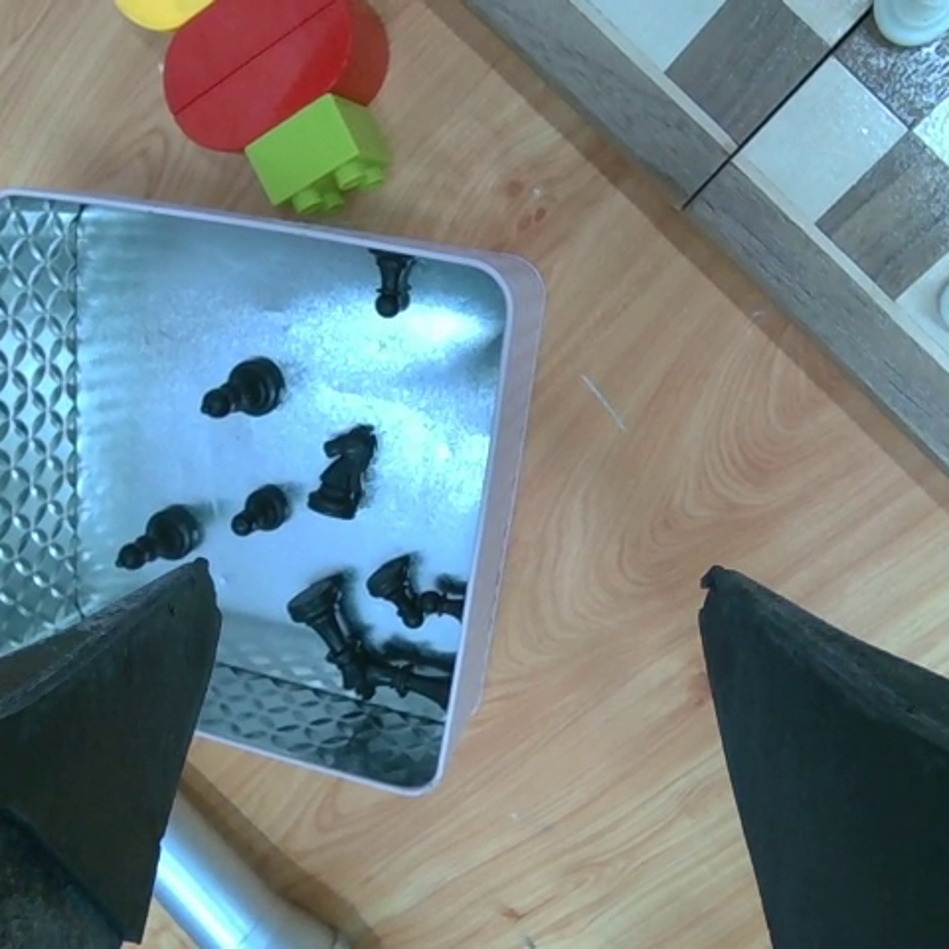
the chessboard at pixel [902, 149] to the red block at pixel [261, 54] straight line: 0.176 m
more distant: the chessboard or the metal tray: the metal tray
the green block at pixel [319, 157] long side: 0.040 m
the green block at pixel [319, 157] span across: 0.028 m
